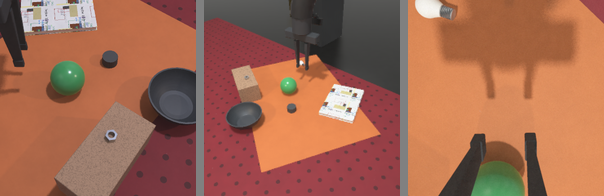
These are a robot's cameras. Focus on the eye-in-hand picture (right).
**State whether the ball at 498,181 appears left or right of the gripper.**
left

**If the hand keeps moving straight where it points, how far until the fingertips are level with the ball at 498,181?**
22 mm

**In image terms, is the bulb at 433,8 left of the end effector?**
yes

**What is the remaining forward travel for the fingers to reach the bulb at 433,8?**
59 mm

